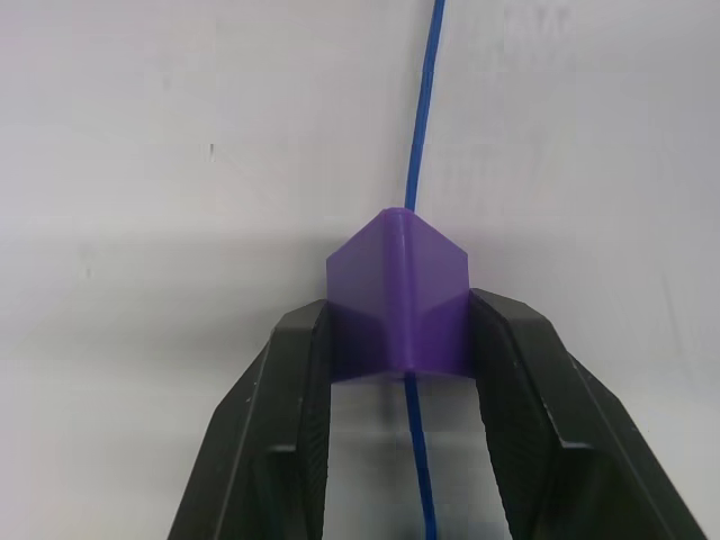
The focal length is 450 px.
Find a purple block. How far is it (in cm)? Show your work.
Position in the image: (397, 303)
Endpoints: (395, 208), (401, 372)
Size in pixels = √((401 - 395)² + (372 - 208)²) = 164 px
Actual size ≈ 3.0 cm
Distance from the camera = focal length · actual size / size in pixels = 450 · 3.0 / 164 = 8.2 cm
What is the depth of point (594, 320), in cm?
10.2
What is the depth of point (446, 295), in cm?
8.6
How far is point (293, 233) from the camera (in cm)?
11.5
